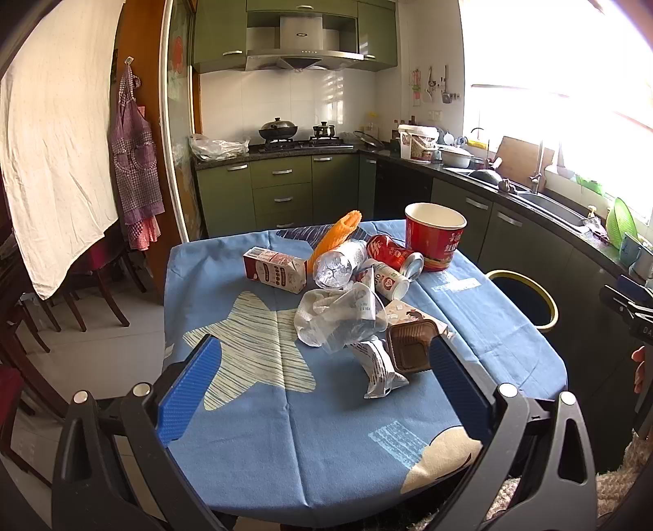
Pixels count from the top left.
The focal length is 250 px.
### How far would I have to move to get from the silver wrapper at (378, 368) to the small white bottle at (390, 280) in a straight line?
0.169 m.

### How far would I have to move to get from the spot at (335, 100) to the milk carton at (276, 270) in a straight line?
2.296 m.

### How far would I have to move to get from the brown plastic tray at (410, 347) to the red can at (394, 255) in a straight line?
0.186 m.

